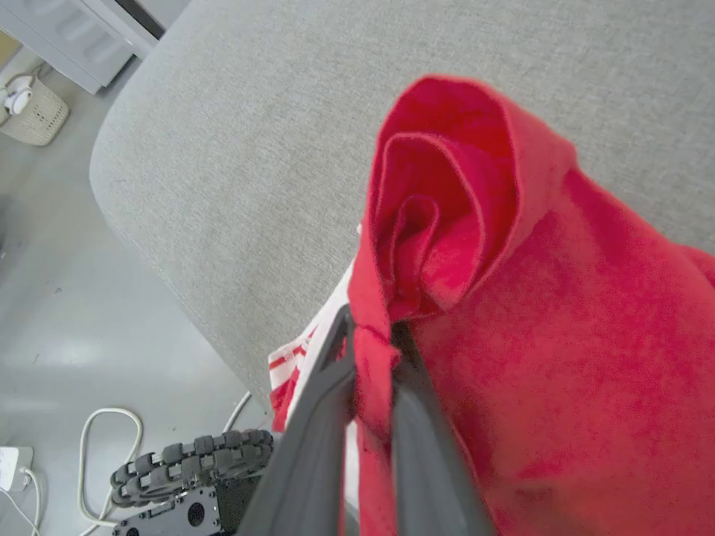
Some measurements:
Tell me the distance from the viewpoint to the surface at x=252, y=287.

22.7 cm

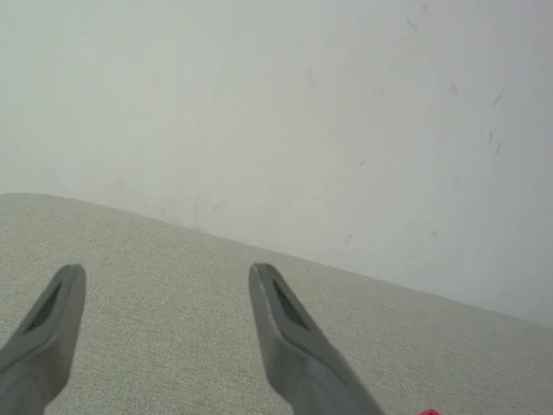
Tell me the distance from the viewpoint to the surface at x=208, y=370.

28.5 cm

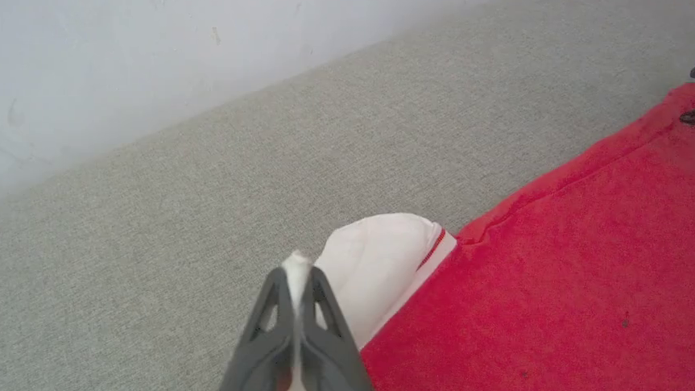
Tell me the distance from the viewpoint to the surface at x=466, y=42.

40.3 cm

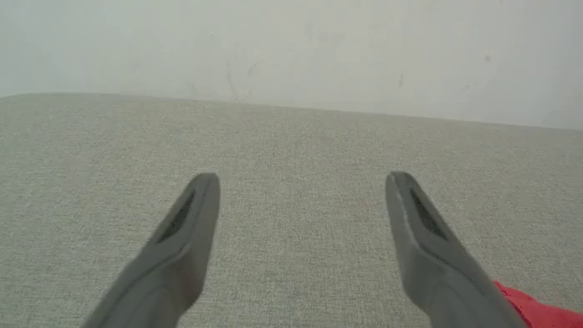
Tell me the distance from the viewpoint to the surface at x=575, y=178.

35.8 cm

